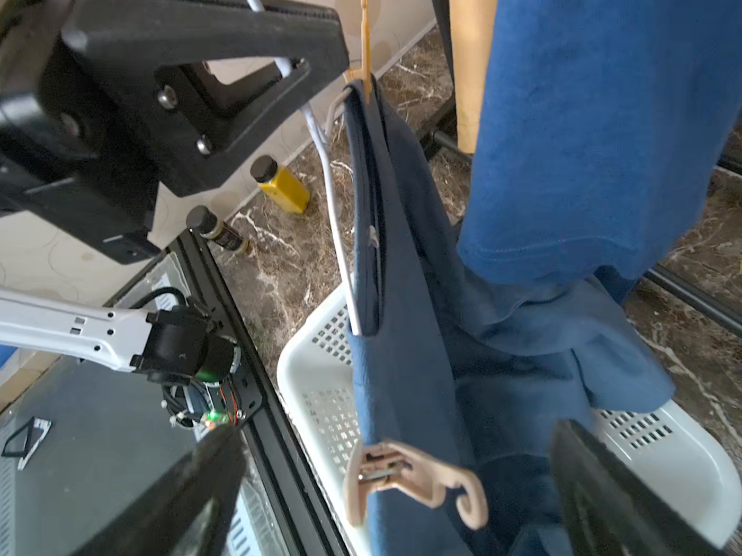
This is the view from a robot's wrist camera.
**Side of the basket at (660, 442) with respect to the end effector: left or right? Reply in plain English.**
To grasp the basket, the jaws have to slide right.

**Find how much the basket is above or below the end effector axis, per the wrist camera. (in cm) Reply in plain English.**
The TCP, moving up or down in the tool frame to center on the basket, needs to go 18.5 cm down.

